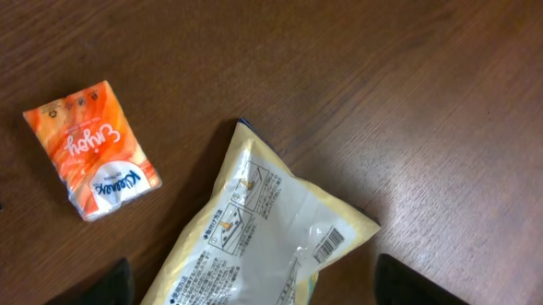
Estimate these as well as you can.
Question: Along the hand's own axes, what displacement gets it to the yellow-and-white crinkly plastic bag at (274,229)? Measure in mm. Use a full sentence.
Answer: In the end effector's own frame, reaching the yellow-and-white crinkly plastic bag at (274,229) takes a move of 14 mm right, 56 mm down and 93 mm forward.

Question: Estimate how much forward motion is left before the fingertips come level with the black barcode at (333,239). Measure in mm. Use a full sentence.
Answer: The gripper's remaining advance to be level with the black barcode at (333,239) is 91 mm.

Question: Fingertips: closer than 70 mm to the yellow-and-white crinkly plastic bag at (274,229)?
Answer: nope

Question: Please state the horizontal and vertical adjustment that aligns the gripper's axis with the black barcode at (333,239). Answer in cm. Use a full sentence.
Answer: Aligning the claw with the black barcode at (333,239) in the tool frame takes 5.4 cm right and 6.2 cm down.

